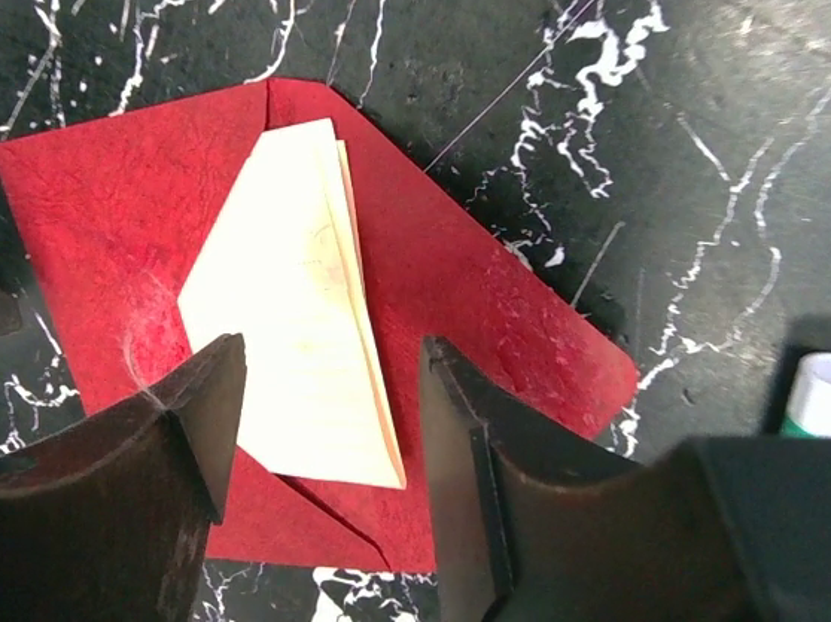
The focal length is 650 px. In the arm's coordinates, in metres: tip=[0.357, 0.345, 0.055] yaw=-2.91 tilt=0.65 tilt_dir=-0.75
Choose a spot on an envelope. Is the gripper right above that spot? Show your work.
Envelope: at (116, 182)
Going straight down, the gripper lands at: (377, 298)
Error right in the image ≈ -0.085 m
Error up in the image ≈ 0.026 m
Image right, in the arm's axes = (cos(yaw), sin(yaw)) = (cos(-2.91), sin(-2.91)) = (-0.973, -0.230)
Image up, in the arm's axes = (-sin(yaw), cos(yaw)) = (0.230, -0.973)
Move = error right × image right + error up × image up = -0.085 × (-0.973, -0.230) + 0.026 × (0.230, -0.973) = (0.089, -0.006) m
New position = tip + move = (0.357, 0.345) + (0.089, -0.006) = (0.446, 0.339) m
Length of the move = √(0.089² + (-0.006)²) = 0.089 m
Lined up (within 0.02 m)? 0.089 ≥ 0.02, so no
